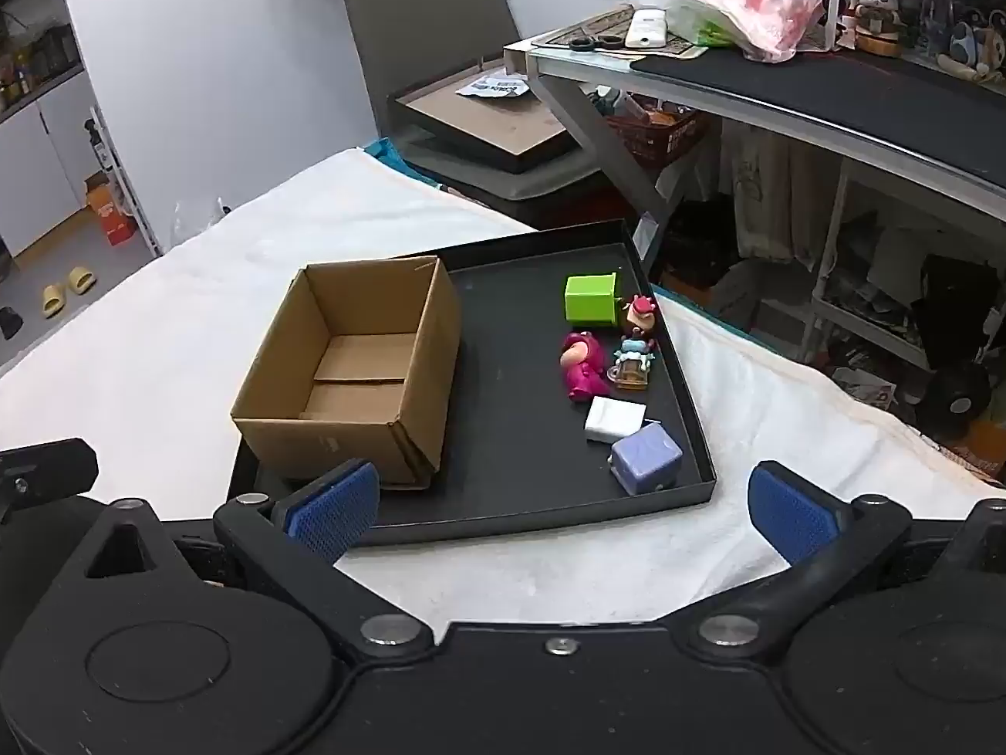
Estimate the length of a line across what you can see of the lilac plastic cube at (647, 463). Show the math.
Real size ≈ 4.9 cm
Opposite edges: (631, 435), (662, 489)
Size in pixels = sqrt((662 - 631)^2 + (489 - 435)^2) = 62 px
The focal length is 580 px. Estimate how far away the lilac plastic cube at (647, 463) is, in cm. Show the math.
Distance from the camera = focal length * real size / size in pixels = 580 * 4.9 / 62 = 45.8 cm
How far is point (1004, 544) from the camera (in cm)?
6.7
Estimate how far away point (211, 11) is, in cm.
134.4
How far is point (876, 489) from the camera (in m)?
0.413
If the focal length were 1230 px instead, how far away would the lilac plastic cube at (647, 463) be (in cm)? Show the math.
Distance from the camera = focal length * real size / size in pixels = 1230 * 4.9 / 62 = 97.2 cm
